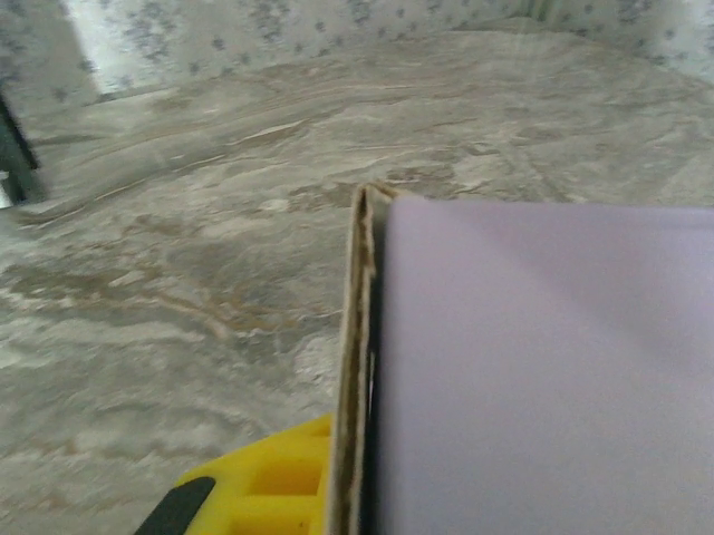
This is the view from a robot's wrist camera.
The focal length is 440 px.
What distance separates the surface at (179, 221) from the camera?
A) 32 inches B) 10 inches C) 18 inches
B
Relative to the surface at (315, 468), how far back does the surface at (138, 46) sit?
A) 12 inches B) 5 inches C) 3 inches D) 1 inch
A
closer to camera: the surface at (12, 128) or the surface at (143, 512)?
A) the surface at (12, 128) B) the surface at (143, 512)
B
